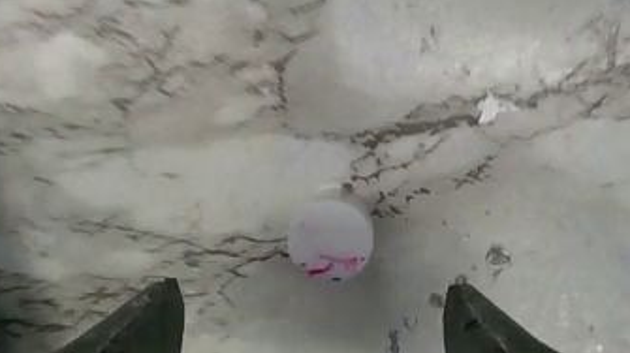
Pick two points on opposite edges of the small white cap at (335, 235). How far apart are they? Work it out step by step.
True span ~ 2.0 cm
Opposite edges: (286, 235), (373, 235)
Apparent span = 373 - 286 = 87 px
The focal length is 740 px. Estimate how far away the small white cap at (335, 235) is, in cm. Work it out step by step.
Depth = focal length * true span / apparent span = 740 * 2.0 / 87 = 17.0 cm
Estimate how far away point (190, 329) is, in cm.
19.6
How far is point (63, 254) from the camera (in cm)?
19.5
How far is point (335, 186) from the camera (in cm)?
18.9
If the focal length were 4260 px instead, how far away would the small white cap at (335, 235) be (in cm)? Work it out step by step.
Depth = focal length * true span / apparent span = 4260 * 2.0 / 87 = 97.9 cm
